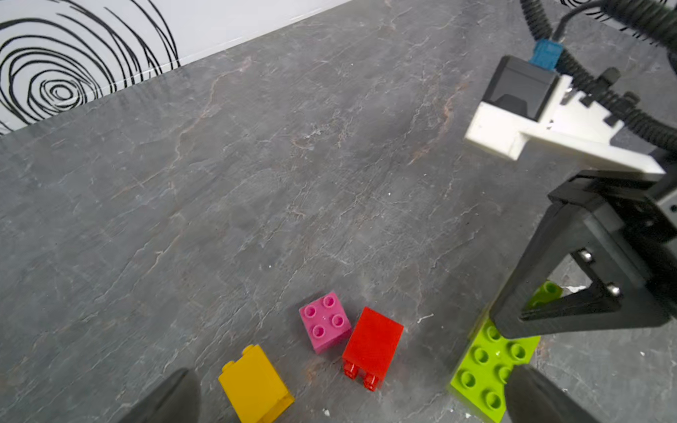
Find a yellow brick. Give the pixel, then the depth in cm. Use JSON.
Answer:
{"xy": [255, 388], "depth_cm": 22.7}

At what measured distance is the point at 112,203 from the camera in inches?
14.01

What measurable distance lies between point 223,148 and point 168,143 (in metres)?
0.068

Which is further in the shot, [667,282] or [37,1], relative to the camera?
[37,1]

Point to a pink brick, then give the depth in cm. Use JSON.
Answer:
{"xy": [324, 321], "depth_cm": 26.1}

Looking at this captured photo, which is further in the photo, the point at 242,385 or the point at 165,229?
the point at 165,229

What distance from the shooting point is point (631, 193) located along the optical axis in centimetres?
15.2

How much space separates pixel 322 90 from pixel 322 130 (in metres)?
0.074

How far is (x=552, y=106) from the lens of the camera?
6.49 inches

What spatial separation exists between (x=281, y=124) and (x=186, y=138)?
112 mm

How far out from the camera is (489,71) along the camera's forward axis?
0.453 meters

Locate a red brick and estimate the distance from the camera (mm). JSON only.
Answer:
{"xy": [374, 347], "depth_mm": 237}

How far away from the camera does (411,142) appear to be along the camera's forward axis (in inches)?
15.21

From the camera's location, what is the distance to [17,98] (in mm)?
413

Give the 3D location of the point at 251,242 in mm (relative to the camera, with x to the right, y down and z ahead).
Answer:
(-82, 28, 324)

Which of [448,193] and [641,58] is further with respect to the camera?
[641,58]

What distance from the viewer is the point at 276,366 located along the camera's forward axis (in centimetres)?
26.4

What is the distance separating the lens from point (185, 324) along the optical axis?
0.284m

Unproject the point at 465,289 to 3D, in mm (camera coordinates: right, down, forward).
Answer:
(111, 63, 289)

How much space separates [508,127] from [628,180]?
5.9 cm
